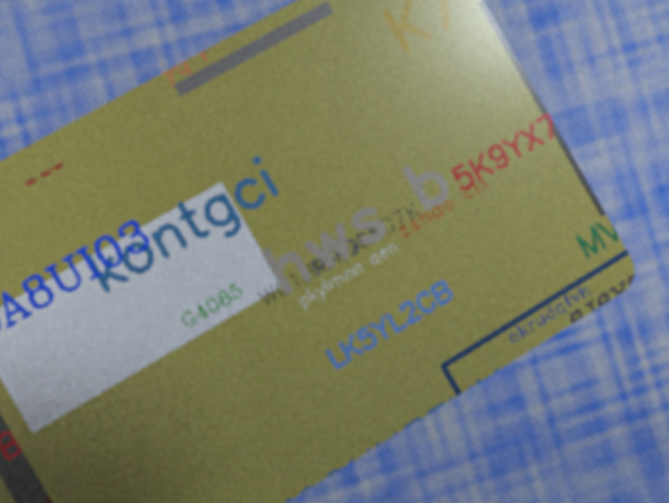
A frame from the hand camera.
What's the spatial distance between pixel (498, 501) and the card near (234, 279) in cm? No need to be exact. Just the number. 4
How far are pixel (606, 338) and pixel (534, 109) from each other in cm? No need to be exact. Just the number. 3
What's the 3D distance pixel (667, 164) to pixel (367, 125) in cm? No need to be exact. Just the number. 4
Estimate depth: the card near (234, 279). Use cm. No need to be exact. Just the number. 12
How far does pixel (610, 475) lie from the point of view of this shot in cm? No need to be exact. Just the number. 13
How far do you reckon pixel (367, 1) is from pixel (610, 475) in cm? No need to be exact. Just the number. 7
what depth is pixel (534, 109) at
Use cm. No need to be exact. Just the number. 13
